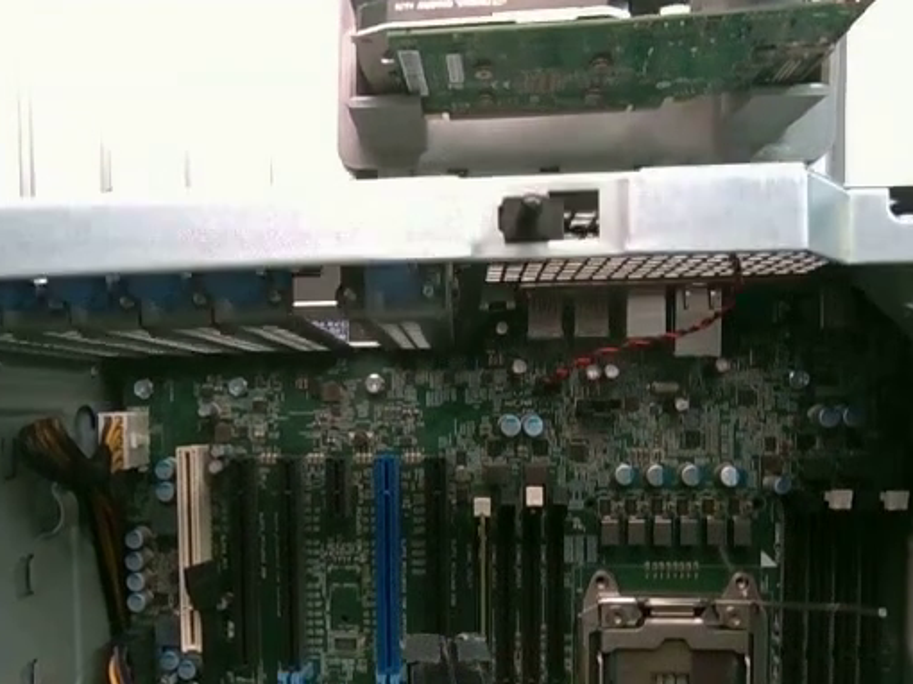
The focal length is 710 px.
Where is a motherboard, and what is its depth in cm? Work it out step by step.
Pixel: (588, 514)
Opposite edges: (128, 559), (893, 512)
Span in the image = √((893 − 128)² + (559 − 512)²) = 766 px
Actual span ≈ 31.5 cm
Distance = focal length × actual span ÷ span in the image = 710 × 31.5 ÷ 766 = 29.2 cm
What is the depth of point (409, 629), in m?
0.299
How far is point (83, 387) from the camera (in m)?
0.290
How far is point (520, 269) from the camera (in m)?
0.236
